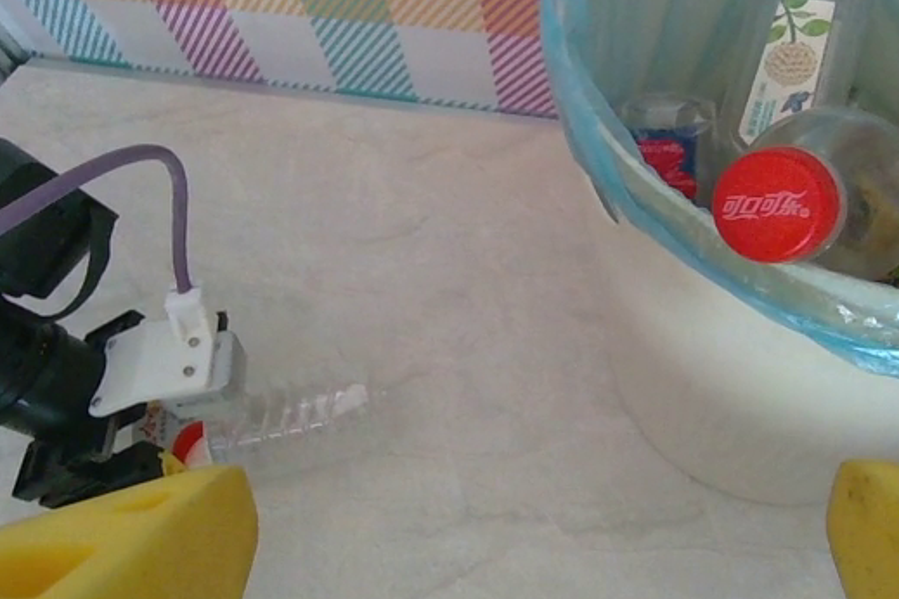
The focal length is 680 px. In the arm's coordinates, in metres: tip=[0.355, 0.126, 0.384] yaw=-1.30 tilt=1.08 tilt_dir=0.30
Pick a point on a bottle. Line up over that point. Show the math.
Bottle: at (832, 189)
Where the gripper would land: below the picture
Error right in the picture ~ 0.073 m
Error up in the picture ~ 0.086 m
Picture right, in the arm's axes = (cos(yaw), sin(yaw)) = (cos(-1.30), sin(-1.30)) = (0.267, -0.964)
Picture up, in the arm's axes = (-sin(yaw), cos(yaw)) = (0.964, 0.267)
Move = error right * picture right + error up * picture up = 0.073 * (0.267, -0.964) + 0.086 * (0.964, 0.267) = (0.102, -0.047) m
Goal = tip + move = (0.355, 0.126) + (0.102, -0.047) = (0.457, 0.079) m
Distance to move = sqrt(0.102**2 + (-0.047)**2) = 0.112 m
Lined up to begin with (within 0.02 m)? 0.112 >= 0.02, so no
